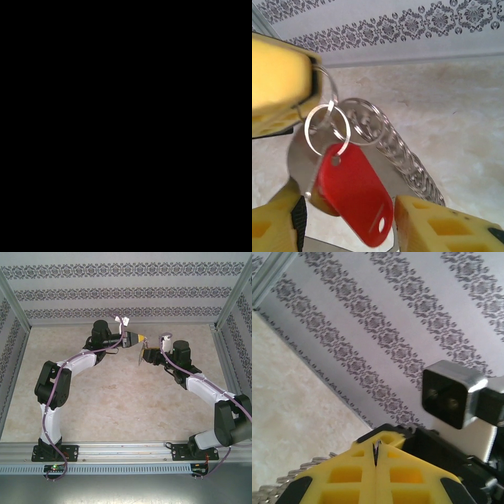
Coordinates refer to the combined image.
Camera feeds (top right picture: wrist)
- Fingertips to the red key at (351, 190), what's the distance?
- approximately 0.018 m
